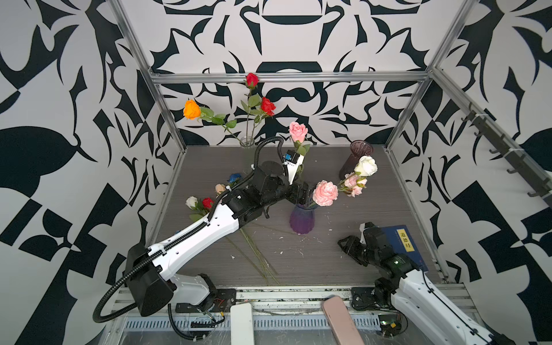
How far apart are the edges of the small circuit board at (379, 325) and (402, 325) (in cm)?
7.1
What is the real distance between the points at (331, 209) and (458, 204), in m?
0.472
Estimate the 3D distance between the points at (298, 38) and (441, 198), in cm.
85.9
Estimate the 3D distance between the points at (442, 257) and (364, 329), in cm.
46.9
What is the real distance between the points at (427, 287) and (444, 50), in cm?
88.2
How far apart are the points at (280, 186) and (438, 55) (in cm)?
86.8
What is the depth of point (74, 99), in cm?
60.9
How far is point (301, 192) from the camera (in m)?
0.616
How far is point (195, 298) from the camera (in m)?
0.609
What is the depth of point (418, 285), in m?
0.545
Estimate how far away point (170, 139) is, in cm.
118.9
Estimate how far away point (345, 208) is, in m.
0.998
